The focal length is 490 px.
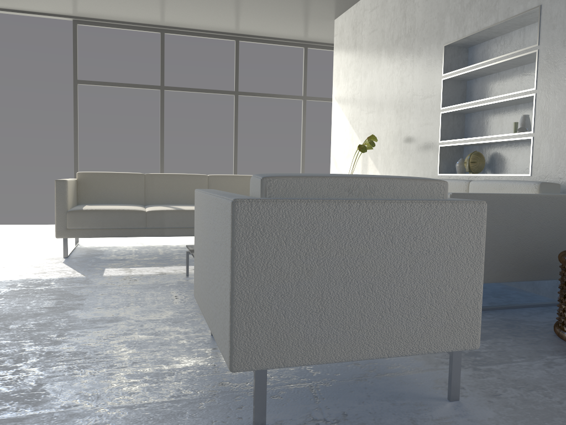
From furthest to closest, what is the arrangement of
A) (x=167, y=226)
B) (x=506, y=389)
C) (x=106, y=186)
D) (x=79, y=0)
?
(x=79, y=0) → (x=106, y=186) → (x=167, y=226) → (x=506, y=389)

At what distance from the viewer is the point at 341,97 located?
5581 mm

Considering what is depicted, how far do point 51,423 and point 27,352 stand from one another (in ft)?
1.92

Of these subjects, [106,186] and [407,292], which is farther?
[106,186]

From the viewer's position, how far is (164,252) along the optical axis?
4.10m

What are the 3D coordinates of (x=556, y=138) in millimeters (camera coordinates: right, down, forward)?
(1522, -413, 2724)

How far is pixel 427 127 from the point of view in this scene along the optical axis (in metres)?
3.93

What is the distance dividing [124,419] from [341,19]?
520 centimetres

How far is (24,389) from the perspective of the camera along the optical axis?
1462mm

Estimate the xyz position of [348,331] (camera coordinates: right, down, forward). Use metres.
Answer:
(0.18, 0.32, 1.31)

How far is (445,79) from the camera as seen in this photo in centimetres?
371

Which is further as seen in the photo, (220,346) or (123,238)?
(123,238)

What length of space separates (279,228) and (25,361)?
109cm

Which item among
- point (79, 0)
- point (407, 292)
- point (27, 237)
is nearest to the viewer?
point (407, 292)

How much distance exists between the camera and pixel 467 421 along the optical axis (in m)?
1.33

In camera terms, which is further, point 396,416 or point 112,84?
point 112,84

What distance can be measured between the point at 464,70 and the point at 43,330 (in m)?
3.10

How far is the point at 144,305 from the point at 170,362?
78 cm

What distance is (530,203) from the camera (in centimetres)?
243

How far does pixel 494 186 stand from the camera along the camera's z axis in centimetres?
285

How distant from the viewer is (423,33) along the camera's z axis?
13.1 feet

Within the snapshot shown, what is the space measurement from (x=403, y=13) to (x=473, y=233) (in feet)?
11.3

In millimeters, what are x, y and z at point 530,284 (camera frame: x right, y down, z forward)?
(1468, 425, 2908)
